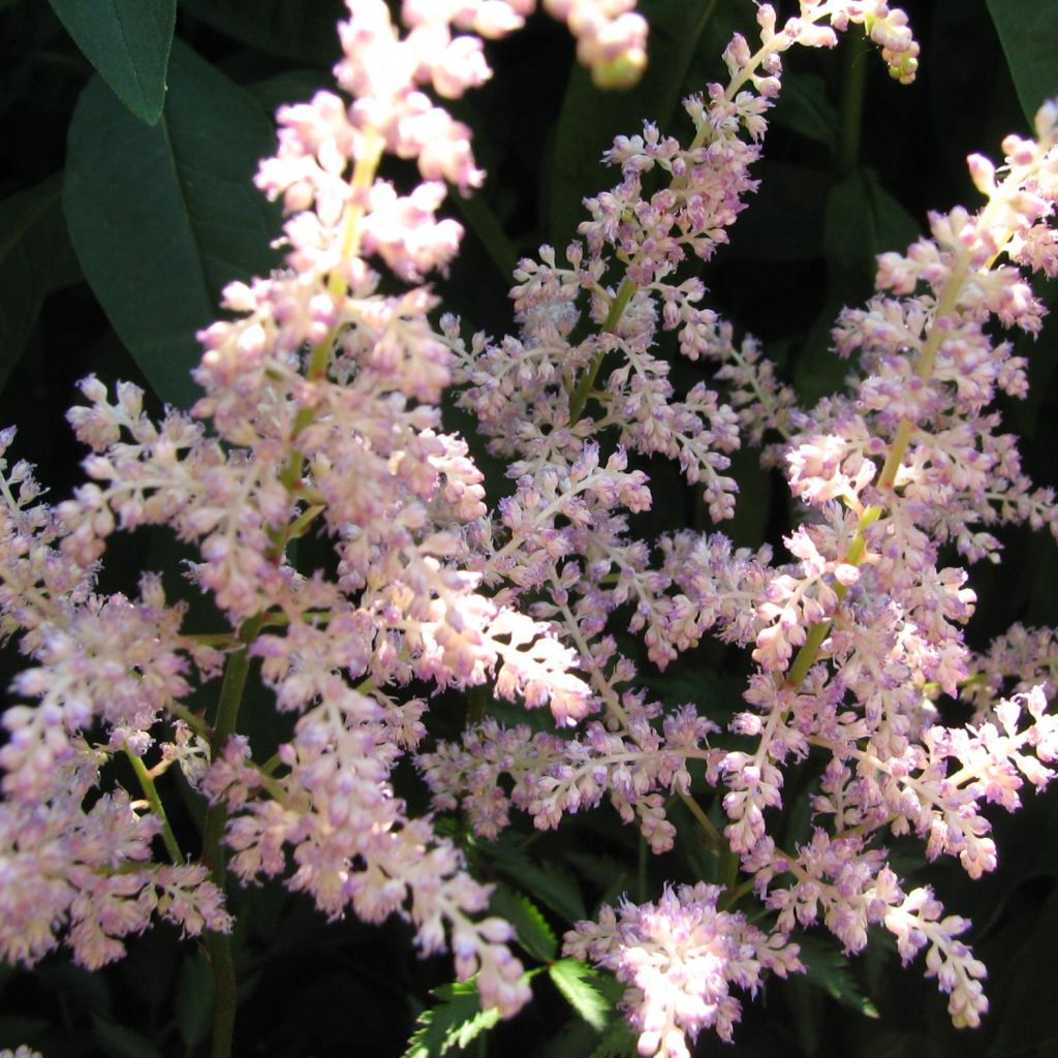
extra camera distance the spot at (x=174, y=334) compared to the spot at (x=524, y=534): 67 millimetres.
the green leaflet @ (x=167, y=214) depth from viewpoint: 460 millimetres.
the spot at (x=1032, y=172) camera distance: 344 millimetres.
the spot at (x=396, y=552) depth value: 333 millimetres.
estimated 3D distance, the spot at (x=1032, y=172) to the green leaflet @ (x=167, y=214): 206 millimetres.
the spot at (x=524, y=534) to the spot at (x=174, y=334) dist: 111 millimetres.
